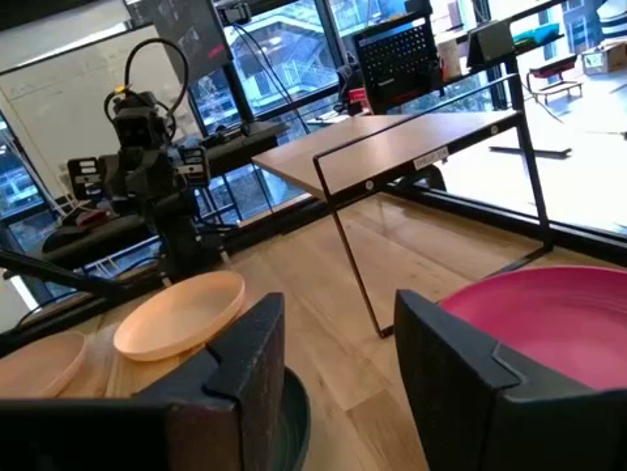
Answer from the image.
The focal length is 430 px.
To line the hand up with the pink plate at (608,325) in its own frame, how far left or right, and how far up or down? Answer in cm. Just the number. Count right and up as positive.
21.2, -11.2

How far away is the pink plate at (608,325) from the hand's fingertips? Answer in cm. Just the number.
29.3

